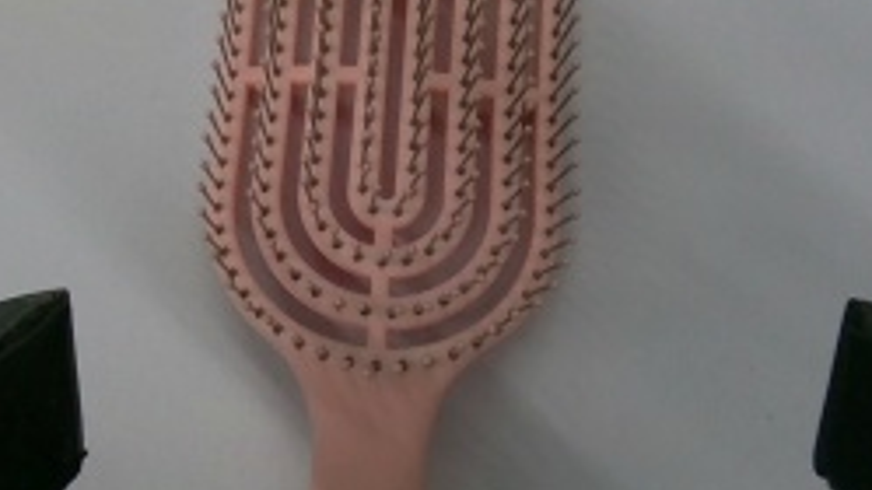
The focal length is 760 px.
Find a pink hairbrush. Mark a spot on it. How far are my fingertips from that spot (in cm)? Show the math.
Where the fingertips would meet: at (430, 303), depth ≈ 11.2 cm
Pink hairbrush: at (390, 141), depth ≈ 15.4 cm
Ahead = object depth - fingertip depth = 15.4 - 11.2 = 4.2 cm
Right of the fingertips ≈ -0.5 cm
Down from the fingertips ≈ -3.0 cm
Total distance = sqrt(ahead^2 + right^2 + down^2) = sqrt(4.2^2 + (-0.5)^2 + (-3.0)^2) = 5.2 cm
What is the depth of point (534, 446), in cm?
15.4
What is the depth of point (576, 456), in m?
0.154
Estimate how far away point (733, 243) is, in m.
0.160
